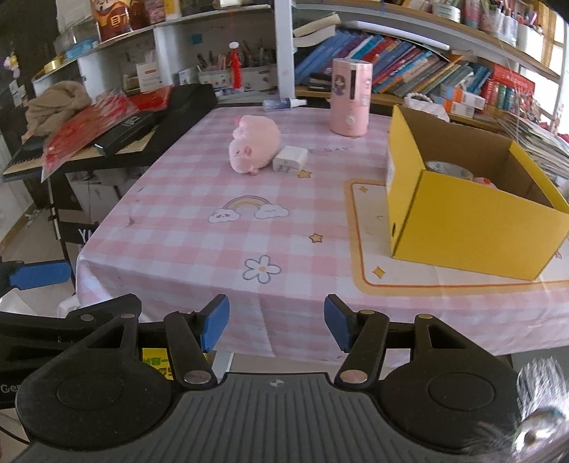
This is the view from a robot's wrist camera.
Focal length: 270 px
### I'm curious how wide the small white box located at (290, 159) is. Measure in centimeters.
Probably around 5.0 centimeters.

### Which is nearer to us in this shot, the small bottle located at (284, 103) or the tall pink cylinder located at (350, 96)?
The tall pink cylinder sits closer.

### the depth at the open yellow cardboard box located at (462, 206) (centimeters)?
Depth: 20.8 centimeters.

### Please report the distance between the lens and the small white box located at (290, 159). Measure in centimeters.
It's about 39.7 centimeters away.

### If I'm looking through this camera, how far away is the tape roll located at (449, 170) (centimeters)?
It's about 36.1 centimeters away.

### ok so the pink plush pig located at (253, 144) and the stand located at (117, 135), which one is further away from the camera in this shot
I think the stand.

